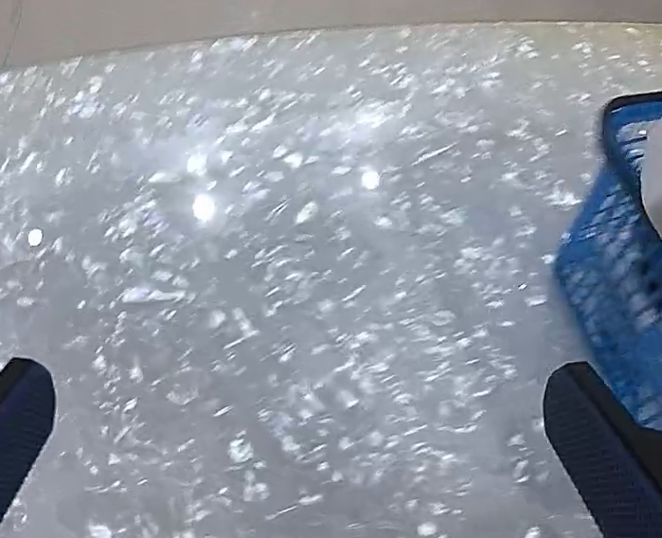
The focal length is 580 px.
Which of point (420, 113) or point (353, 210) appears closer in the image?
point (353, 210)

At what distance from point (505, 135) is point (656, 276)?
21.9 cm

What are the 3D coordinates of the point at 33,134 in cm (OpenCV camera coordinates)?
(-22.9, -9.8, 39.7)

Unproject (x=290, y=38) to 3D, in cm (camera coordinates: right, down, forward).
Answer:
(-3.5, -20.4, 48.7)

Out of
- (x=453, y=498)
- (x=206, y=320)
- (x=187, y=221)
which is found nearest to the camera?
(x=453, y=498)

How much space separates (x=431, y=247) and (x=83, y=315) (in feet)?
0.759

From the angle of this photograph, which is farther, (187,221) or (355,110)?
(355,110)

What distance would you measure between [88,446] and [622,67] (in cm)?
59.6

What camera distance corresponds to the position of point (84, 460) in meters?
0.291

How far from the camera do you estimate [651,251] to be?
0.901 feet

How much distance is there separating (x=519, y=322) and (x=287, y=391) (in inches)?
6.25

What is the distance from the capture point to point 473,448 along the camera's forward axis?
326 millimetres

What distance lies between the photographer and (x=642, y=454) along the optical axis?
0.259 feet

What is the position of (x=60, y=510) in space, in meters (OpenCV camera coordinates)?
(-0.144, 0.137, 0.274)

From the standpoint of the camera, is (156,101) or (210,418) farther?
(156,101)

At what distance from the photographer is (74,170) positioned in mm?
387

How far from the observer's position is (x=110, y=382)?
317 mm

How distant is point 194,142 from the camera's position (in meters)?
0.414

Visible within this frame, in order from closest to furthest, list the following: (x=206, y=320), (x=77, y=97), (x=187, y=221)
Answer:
(x=206, y=320), (x=187, y=221), (x=77, y=97)

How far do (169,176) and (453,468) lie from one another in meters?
0.270

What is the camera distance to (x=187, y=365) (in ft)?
1.081

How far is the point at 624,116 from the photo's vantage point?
0.297m

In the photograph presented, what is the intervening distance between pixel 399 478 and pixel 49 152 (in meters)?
0.329
